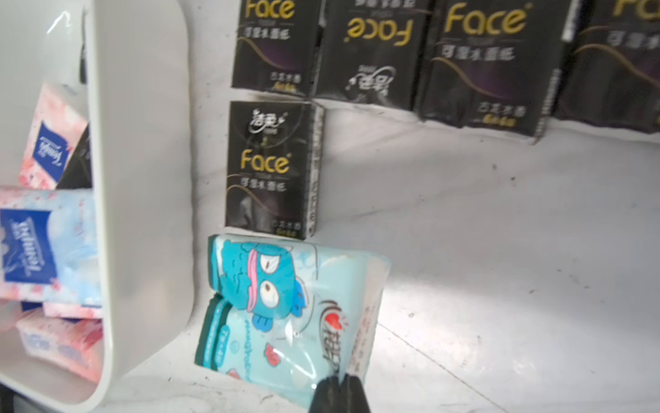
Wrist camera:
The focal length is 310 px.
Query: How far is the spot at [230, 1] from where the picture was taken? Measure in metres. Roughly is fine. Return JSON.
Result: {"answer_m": 0.18}
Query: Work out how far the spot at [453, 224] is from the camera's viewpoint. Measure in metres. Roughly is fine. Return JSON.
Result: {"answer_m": 0.14}
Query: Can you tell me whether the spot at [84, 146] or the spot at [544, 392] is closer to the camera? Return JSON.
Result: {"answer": "spot at [544, 392]"}
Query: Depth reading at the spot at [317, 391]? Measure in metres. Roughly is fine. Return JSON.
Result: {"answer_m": 0.09}
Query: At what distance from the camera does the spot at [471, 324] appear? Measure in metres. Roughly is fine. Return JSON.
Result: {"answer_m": 0.14}
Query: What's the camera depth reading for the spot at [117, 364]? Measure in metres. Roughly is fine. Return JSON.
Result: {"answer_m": 0.15}
